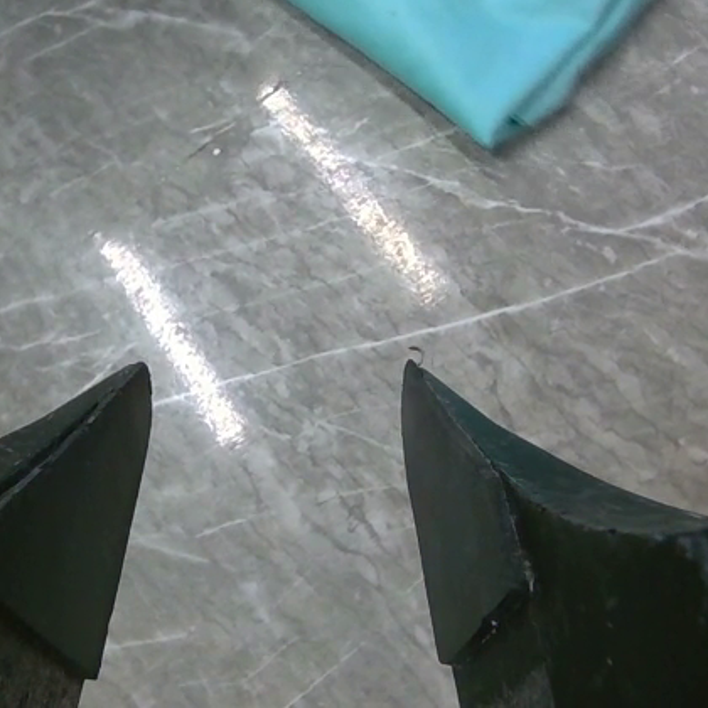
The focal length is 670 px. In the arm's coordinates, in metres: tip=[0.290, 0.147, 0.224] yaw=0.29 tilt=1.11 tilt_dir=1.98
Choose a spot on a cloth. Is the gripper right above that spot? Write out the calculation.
Cloth: at (482, 0)
Spot straight below the gripper: (383, 422)
Gap right in the image: about 0.063 m
Gap up in the image: about 0.226 m
Image right, in the arm's axes = (cos(yaw), sin(yaw)) = (cos(0.29), sin(0.29)) = (0.958, 0.286)
Image up, in the arm's axes = (-sin(yaw), cos(yaw)) = (-0.286, 0.958)
Move = gap right * image right + gap up * image up = 0.063 * (0.958, 0.286) + 0.226 * (-0.286, 0.958) = (-0.004, 0.235) m
New position = tip + move = (0.290, 0.147) + (-0.004, 0.235) = (0.286, 0.382) m
Distance to move = sqrt((-0.004)^2 + 0.235^2) = 0.235 m
Lined up (within 0.02 m)? 0.235 >= 0.02, so no
